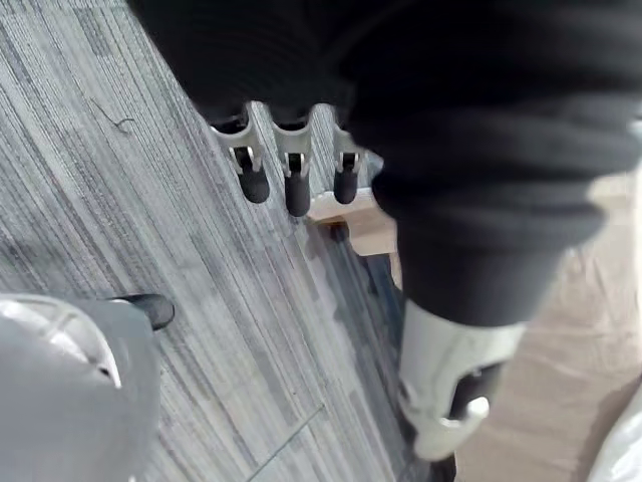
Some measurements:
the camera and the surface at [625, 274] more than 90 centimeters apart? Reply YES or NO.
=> NO
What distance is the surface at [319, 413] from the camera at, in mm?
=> The surface at [319, 413] sits about 830 millimeters away.
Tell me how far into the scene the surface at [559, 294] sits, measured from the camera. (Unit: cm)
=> Its depth is about 43.4 centimeters.
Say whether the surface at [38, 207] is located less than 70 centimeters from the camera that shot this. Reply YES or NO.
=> YES
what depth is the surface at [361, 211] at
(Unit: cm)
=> Looks like 67.9 centimeters.
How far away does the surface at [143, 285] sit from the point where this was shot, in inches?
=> The camera is 21.4 inches from the surface at [143, 285].
